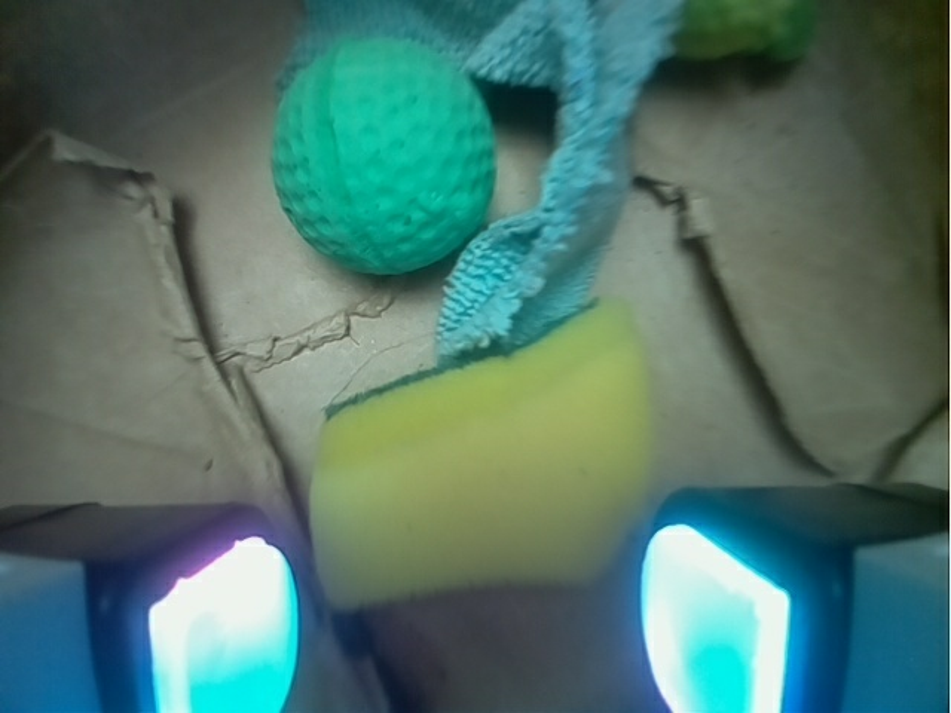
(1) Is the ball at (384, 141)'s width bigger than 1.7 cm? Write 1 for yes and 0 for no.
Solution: 1
